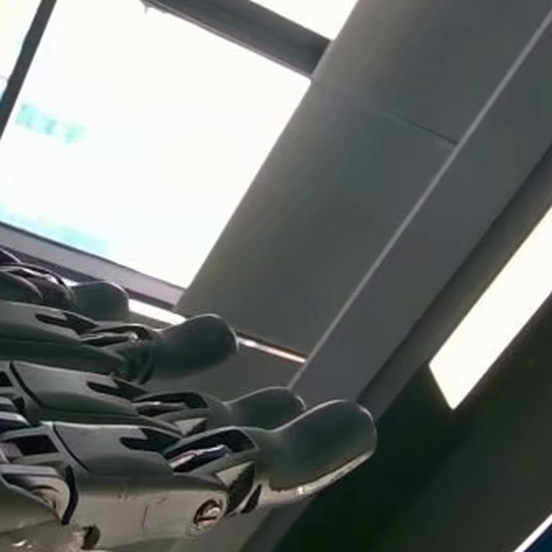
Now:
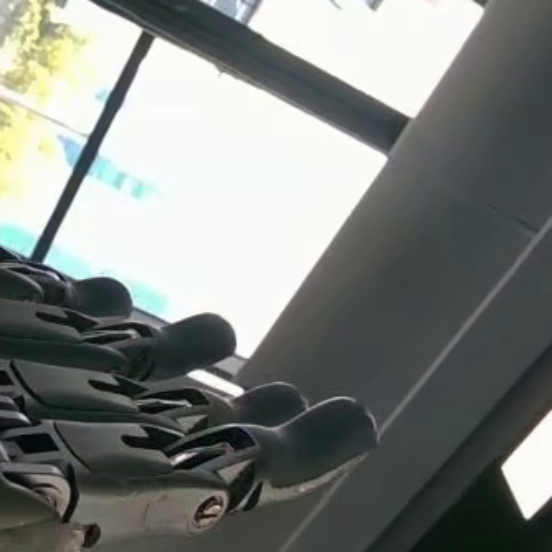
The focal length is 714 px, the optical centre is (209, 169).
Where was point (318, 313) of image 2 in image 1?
[255, 240]
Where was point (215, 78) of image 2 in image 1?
[142, 14]
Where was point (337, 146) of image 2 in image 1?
[262, 73]
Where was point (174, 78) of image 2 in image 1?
[95, 15]
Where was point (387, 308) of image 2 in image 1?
[321, 229]
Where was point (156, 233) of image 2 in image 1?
[89, 174]
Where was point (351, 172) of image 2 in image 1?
[274, 99]
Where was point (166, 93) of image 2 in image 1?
[88, 31]
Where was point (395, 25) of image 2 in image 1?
out of view
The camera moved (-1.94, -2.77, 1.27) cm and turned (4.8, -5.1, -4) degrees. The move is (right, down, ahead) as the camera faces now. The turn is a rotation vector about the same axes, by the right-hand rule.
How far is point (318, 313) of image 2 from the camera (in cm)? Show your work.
In image 1: (255, 240)
Lens distortion: small
Corrected for the turn = (255, 240) rotated by (-4.8, 5.1, 4) degrees = (313, 307)
Disparity in y = 307 - 313 = -6 px, too small to triangulate
Depth by eye ≈ 326.8 cm
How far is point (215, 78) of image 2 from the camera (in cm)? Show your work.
In image 1: (142, 14)
Lens distortion: small
Corrected for the turn = (142, 14) rotated by (-4.8, 5.1, 4) degrees = (215, 74)
Disparity in y = 74 - 78 = -4 px, too small to triangulate
Depth by eye ≈ 305.7 cm
